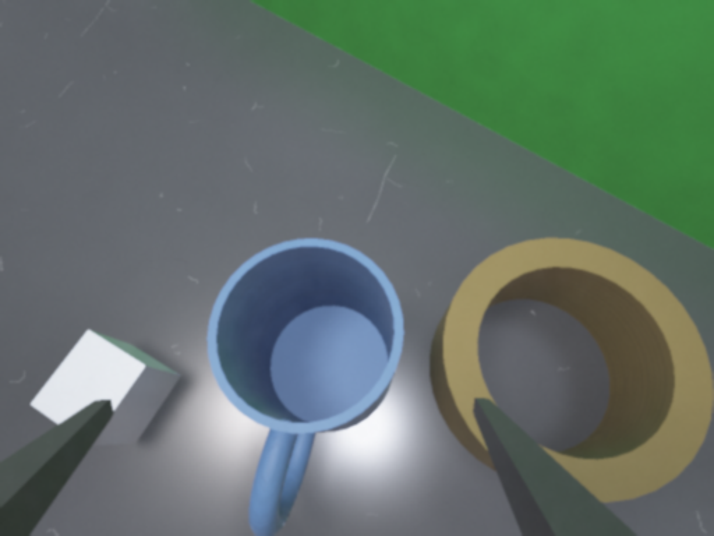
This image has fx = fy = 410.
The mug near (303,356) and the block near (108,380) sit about 3.5 inches from each other.
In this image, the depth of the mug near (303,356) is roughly 8.4 inches.
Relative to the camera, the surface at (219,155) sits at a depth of 10.5 inches.
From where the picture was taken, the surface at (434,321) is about 8.7 inches away.
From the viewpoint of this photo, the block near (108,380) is 7.1 inches away.
